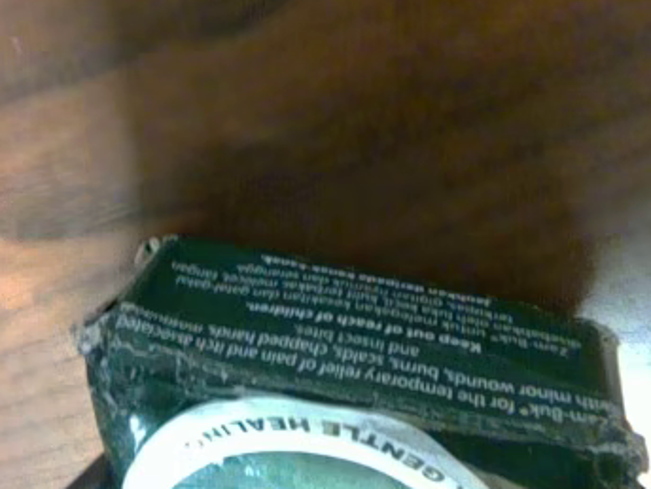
Q: How far does the camera sit from point (x=364, y=427)?
A: ~6.4 centimeters
Q: What's the distance from my viewpoint to point (x=398, y=44)?
A: ~7.1 centimeters
Q: I'd like the distance from the camera to point (x=80, y=256).
A: ~9.4 centimeters
